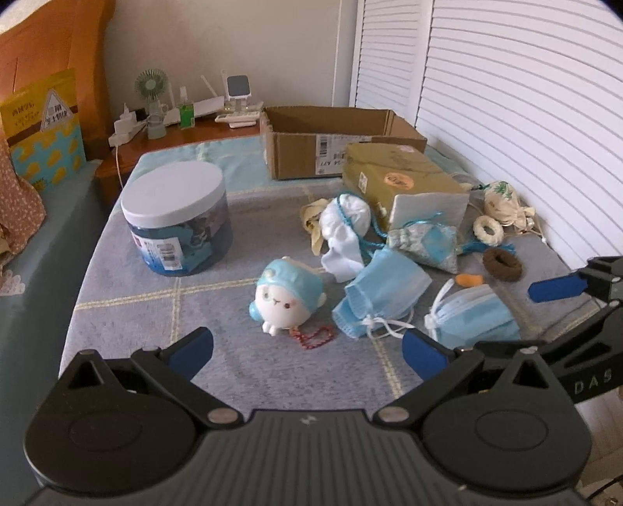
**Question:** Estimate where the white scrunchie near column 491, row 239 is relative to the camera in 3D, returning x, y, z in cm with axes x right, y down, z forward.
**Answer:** [20.9, -2.4, 28.2]

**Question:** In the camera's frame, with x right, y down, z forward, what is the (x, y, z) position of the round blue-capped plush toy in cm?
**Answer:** [-1.2, 2.0, 18.7]

